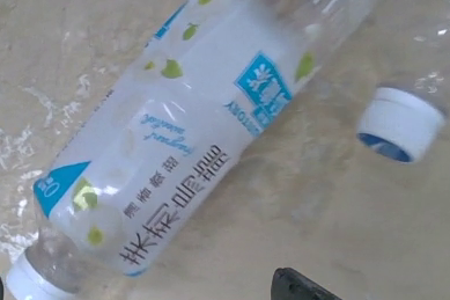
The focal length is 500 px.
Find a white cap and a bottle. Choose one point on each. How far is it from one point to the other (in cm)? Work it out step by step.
White cap: pixel (403, 122), depth ≈ 20.2 cm
Bottle: pixel (233, 56), depth ≈ 18.8 cm
Difference in the image plane ≈ 7.5 cm
Depth difference = 20.2 - 18.8 = 1.4 cm
Distance = √(difference in the image plane² + depth difference²) = √(7.5² + 1.4²) = 7.6 cm
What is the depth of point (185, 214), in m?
0.20
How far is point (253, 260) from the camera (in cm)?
25.2
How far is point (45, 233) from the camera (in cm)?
21.4
